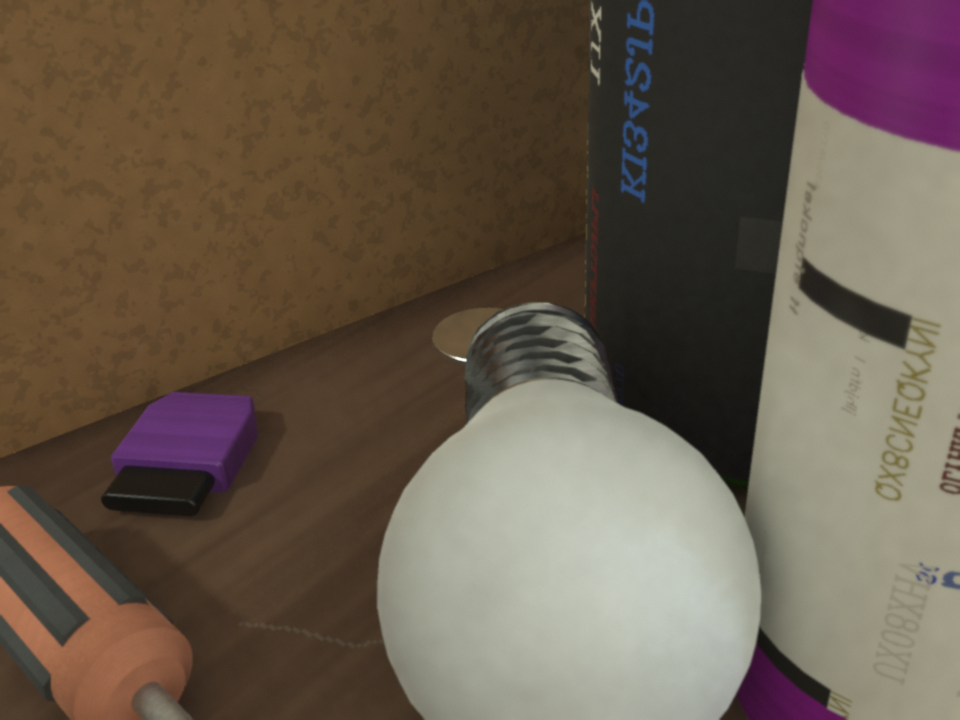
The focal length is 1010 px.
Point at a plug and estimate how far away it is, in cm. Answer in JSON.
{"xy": [181, 453], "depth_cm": 19.4}
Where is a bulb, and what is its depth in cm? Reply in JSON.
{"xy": [564, 549], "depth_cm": 11.3}
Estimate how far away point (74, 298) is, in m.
0.203
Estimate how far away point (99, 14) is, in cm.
18.4
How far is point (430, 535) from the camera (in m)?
0.121
